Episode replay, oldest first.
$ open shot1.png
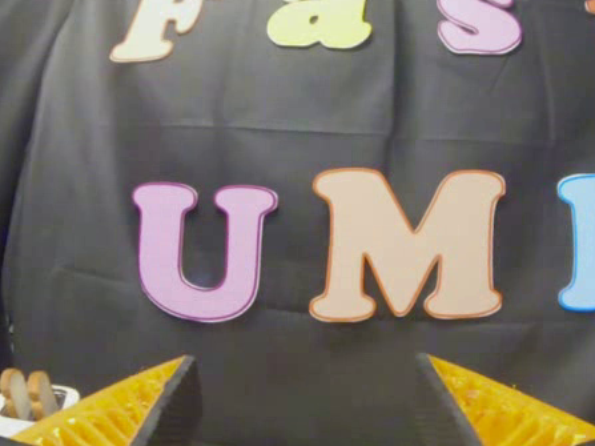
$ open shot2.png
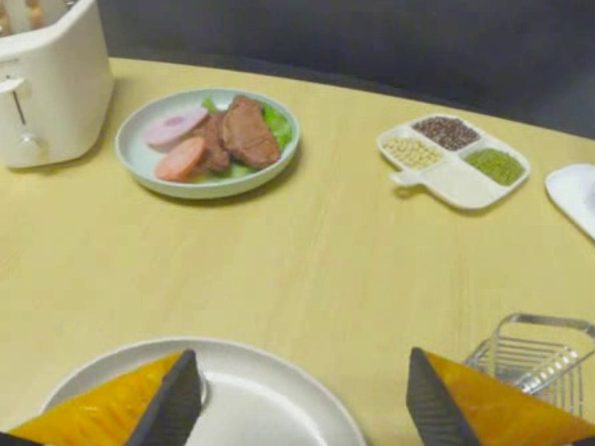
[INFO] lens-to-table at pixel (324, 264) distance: 0.374 metres
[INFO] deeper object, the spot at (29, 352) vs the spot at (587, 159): the spot at (587, 159)
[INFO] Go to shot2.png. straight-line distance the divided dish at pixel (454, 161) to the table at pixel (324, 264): 0.225 metres
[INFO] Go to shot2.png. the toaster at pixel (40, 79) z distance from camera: 0.371 metres
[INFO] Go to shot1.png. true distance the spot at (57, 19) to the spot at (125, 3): 0.227 metres
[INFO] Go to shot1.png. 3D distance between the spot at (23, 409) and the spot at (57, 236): 0.528 metres
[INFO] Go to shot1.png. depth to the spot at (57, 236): 0.905 metres
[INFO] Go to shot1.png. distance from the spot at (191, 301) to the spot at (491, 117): 0.750 metres
